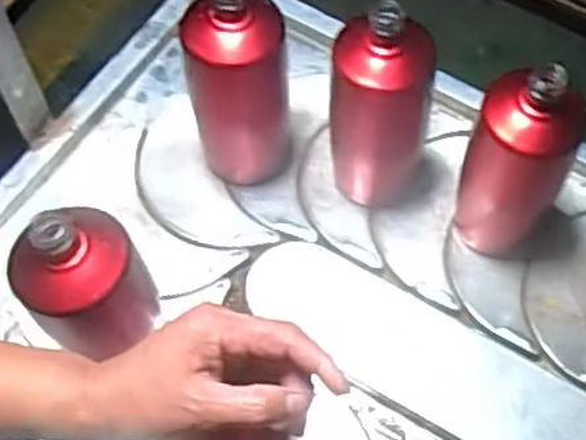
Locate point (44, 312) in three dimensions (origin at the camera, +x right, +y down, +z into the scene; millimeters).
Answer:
(-155, 58, 562)

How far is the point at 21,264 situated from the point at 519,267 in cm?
41.6

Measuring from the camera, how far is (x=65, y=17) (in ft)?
5.62

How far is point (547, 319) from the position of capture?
29.03 inches

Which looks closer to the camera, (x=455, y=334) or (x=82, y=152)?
(x=455, y=334)

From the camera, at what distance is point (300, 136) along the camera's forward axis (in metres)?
0.81

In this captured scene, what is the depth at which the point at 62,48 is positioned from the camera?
170.3cm

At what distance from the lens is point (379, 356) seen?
28.12 inches

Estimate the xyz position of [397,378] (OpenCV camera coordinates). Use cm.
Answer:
(8.5, 12.9, 70.1)

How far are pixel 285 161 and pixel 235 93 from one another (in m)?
0.11

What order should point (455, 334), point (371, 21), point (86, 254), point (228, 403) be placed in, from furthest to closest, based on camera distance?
point (455, 334) > point (371, 21) > point (86, 254) > point (228, 403)

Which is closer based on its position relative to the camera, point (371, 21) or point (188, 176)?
point (371, 21)

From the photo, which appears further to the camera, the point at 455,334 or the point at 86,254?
the point at 455,334

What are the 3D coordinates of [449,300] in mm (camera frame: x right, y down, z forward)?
(133, 69, 734)

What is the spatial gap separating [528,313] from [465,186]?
124 millimetres

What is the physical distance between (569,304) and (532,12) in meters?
1.12

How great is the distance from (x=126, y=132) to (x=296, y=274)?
0.21 metres

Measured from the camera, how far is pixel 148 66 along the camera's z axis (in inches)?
34.14

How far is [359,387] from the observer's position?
695 millimetres

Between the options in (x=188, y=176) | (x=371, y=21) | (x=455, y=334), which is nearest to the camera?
(x=371, y=21)

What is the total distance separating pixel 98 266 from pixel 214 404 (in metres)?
0.17

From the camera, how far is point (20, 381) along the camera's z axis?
1.489ft

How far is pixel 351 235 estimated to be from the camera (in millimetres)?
774
